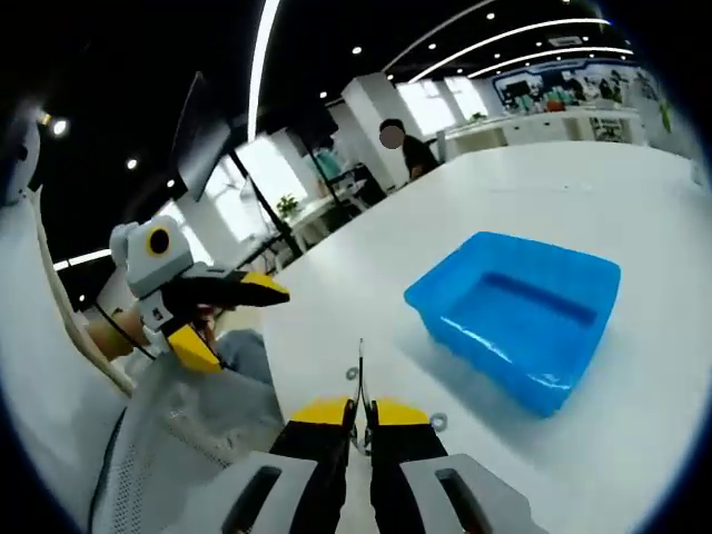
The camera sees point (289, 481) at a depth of 4.2 cm.
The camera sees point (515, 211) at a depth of 32.6 cm.
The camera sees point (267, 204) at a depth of 93.1 cm.
